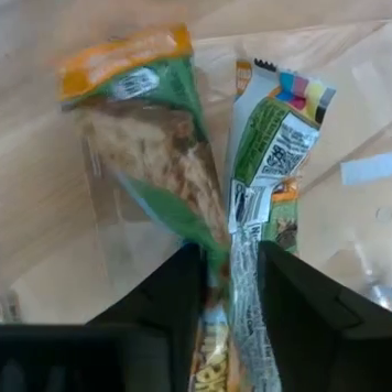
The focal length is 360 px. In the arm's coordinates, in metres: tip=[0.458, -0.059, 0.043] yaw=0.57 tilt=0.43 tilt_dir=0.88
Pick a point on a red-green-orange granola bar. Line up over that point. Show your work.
Red-green-orange granola bar: pixel (268, 178)
Going straight down, the gripper lands at: (231, 259)
Gap right in the image ≈ 0.009 m
Gap up in the image ≈ 0.025 m
Image right, in the arm's axes = (cos(yaw), sin(yaw)) = (cos(0.57), sin(0.57)) = (0.842, 0.540)
Image up, in the arm's axes = (-sin(yaw), cos(yaw)) = (-0.540, 0.842)
Move = gap right · image right + gap up · image up = 0.009 · (0.842, 0.540) + 0.025 · (-0.540, 0.842) = (-0.006, 0.026) m
New position = tip + move = (0.458, -0.059) + (-0.006, 0.026) = (0.452, -0.033) m
Distance to move = √((-0.006)² + 0.026²) = 0.027 m
Already lined up (within 0.02 m)? 0.027 ≥ 0.02, so no
